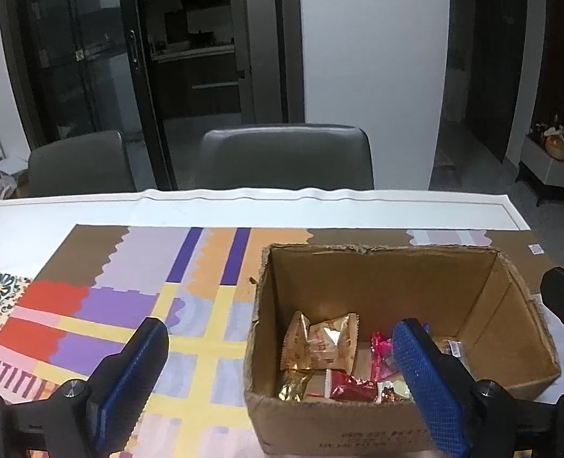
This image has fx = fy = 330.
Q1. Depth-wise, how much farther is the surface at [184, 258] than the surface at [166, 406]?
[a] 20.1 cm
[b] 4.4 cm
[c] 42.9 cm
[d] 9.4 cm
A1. [a]

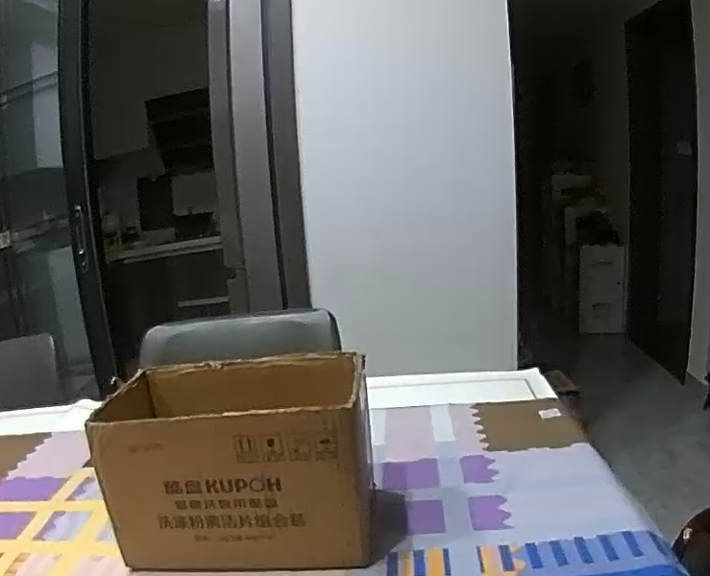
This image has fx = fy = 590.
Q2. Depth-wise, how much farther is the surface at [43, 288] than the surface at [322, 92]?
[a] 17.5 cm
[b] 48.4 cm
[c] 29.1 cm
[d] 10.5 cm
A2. [c]

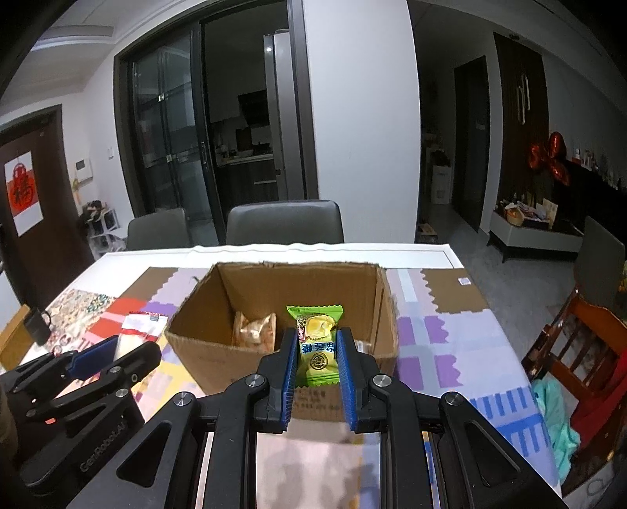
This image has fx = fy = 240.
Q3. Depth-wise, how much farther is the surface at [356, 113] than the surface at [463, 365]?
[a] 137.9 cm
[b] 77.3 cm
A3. [b]

